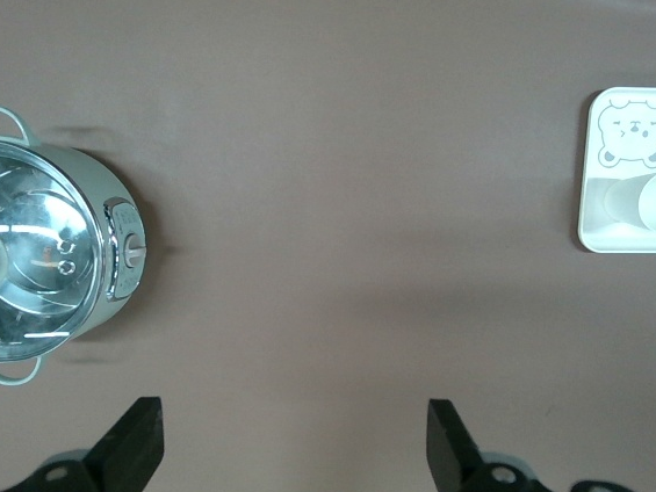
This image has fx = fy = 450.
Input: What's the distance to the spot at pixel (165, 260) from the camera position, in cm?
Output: Its depth is about 61.8 cm.
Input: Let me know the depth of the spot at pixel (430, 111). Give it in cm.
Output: 60.4 cm.
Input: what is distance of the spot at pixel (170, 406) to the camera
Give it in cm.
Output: Depth: 64.4 cm.
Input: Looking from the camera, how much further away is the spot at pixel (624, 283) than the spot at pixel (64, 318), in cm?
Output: Just about 10.7 cm.
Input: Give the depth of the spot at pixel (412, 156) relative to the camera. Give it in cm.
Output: Around 61.1 cm.
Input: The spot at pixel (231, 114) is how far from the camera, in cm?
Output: 59.7 cm or so.
